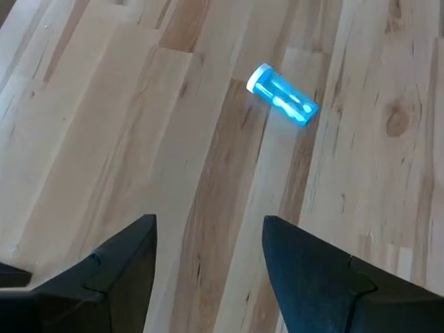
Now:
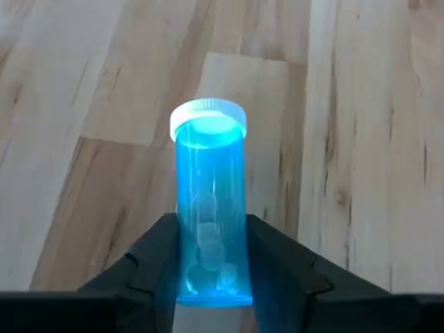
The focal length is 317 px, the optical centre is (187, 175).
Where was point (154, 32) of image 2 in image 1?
[263, 35]
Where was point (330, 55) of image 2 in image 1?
[343, 51]
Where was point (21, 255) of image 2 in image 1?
[210, 120]
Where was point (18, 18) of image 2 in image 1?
[199, 24]
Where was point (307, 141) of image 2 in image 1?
[327, 87]
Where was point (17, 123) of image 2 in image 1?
[203, 70]
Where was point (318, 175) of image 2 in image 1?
[330, 100]
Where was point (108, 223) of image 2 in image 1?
[244, 111]
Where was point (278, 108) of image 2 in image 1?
[317, 73]
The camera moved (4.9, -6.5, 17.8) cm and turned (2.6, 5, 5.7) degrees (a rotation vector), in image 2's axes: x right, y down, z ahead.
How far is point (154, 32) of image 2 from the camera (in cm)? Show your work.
In image 1: (263, 35)
Lens distortion: small
Without the rotation = (263, 35) rotated by (-2.6, -5, -5.7) degrees = (220, 49)
Shift in x = 220 - 154 = 66 px
Pixels from centre = 220 - 187 = 33 px
Depth = (focal length · move right - pixels from centre · move ahead) / shift = (317 · 4.9 - 33 · 17.8) / 66 = (1553.3 - 587.4) / 66 = 965.9 / 66 = 14.6 cm
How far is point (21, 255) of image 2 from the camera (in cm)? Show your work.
In image 1: (210, 120)
Lens distortion: small
Without the rotation = (210, 120) rotated by (-2.6, -5, -5.7) degrees = (177, 134)
Shift in x = 177 - 21 = 156 px
Pixels from centre = 177 - 187 = -10 px
Depth = (focal length · move right - pixels from centre · move ahead) / shift = (317 · 4.9 - (-10) · 17.8) / 156 = (1553.3 - (-178)) / 156 = 1731.3 / 156 = 11.1 cm
